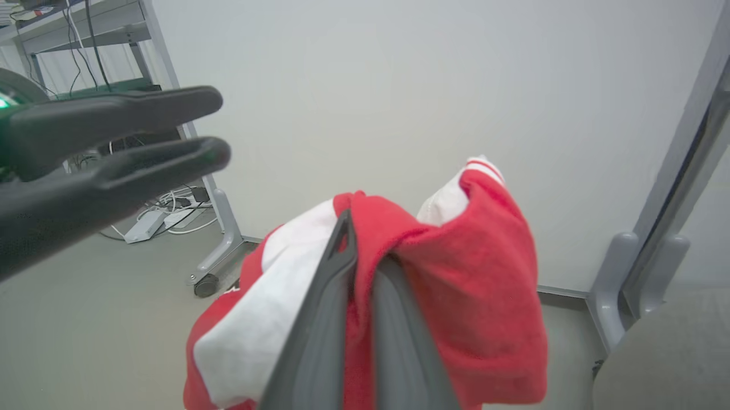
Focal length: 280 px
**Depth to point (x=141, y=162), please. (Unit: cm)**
8.7 cm

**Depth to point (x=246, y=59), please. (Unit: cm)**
57.7 cm

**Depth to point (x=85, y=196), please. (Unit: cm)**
7.8 cm

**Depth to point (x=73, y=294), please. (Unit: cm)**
82.7 cm

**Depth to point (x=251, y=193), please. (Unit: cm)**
77.5 cm

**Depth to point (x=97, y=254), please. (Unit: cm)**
100.8 cm

